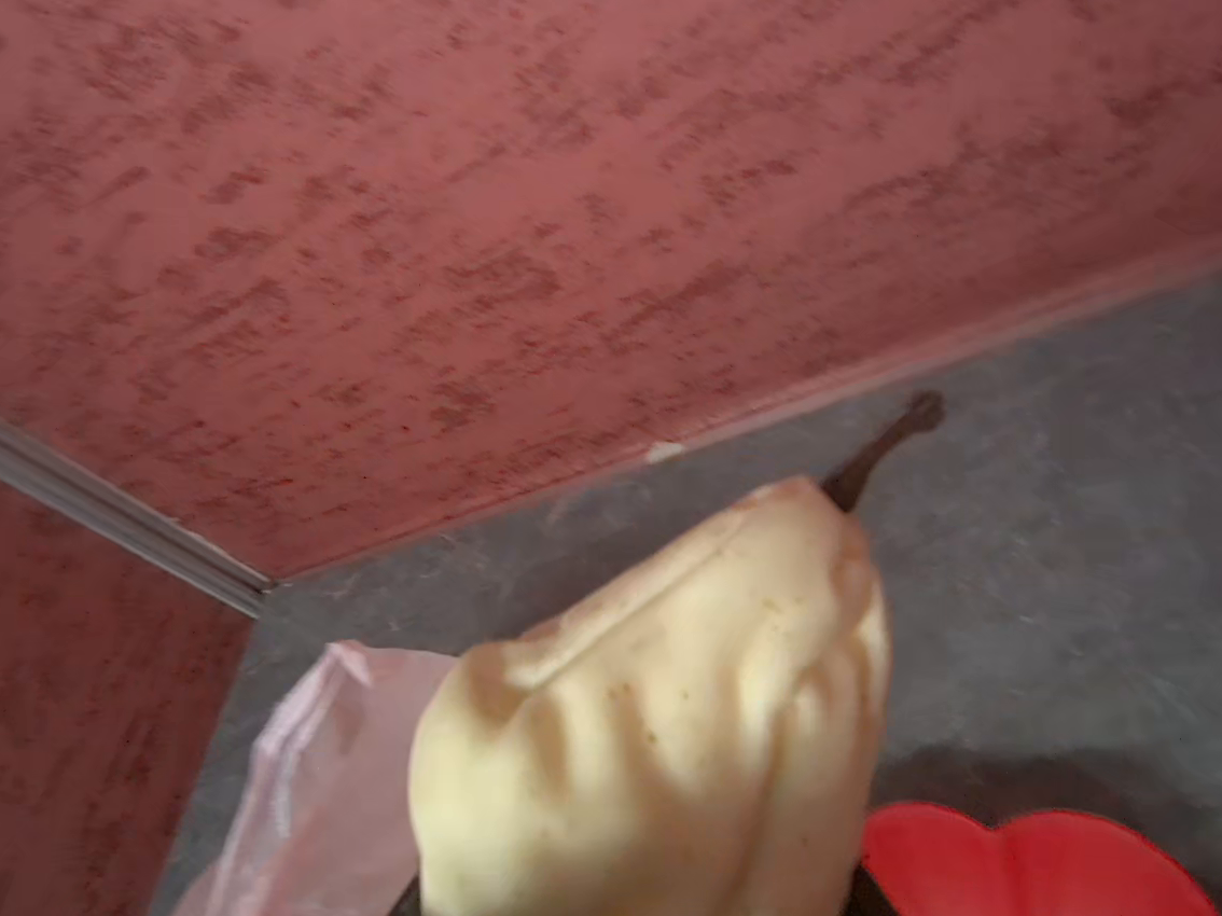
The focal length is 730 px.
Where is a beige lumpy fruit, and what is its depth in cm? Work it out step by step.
Position in the image: (640, 773)
Edges: (413, 822), (862, 822)
Apparent size = 862 - 413 = 449 px
Real size ≈ 5.1 cm
Depth = focal length × real size / apparent size = 730 × 5.1 / 449 = 8.3 cm
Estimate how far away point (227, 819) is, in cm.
70.4
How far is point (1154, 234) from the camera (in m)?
0.485
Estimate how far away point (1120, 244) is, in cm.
49.2
